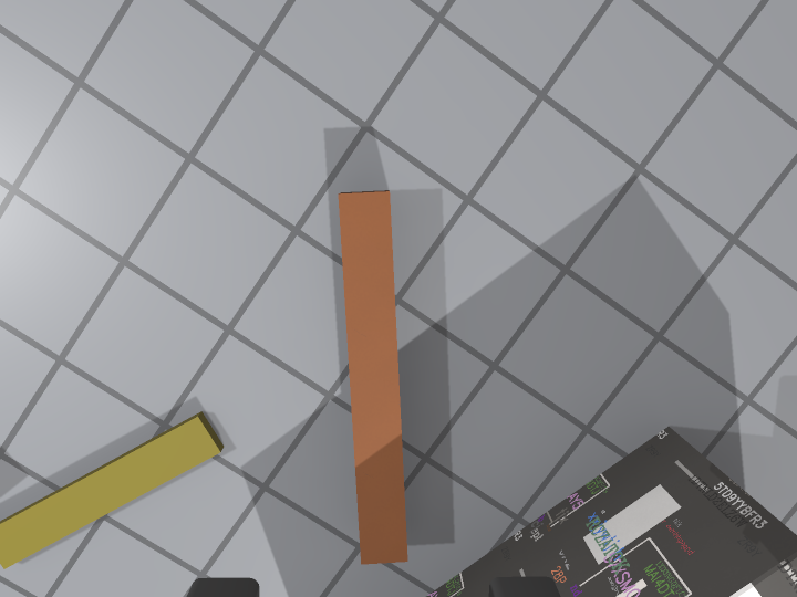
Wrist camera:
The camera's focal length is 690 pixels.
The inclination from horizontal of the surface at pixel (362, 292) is 0 degrees.
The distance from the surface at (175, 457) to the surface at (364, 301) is 95 millimetres.
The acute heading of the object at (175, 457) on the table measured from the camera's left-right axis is 29 degrees.
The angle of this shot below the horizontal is 80 degrees.
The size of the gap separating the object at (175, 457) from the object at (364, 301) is 50 millimetres.
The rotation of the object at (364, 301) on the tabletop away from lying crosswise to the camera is 87 degrees.
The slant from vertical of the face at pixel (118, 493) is 90 degrees.
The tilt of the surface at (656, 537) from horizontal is 90 degrees.
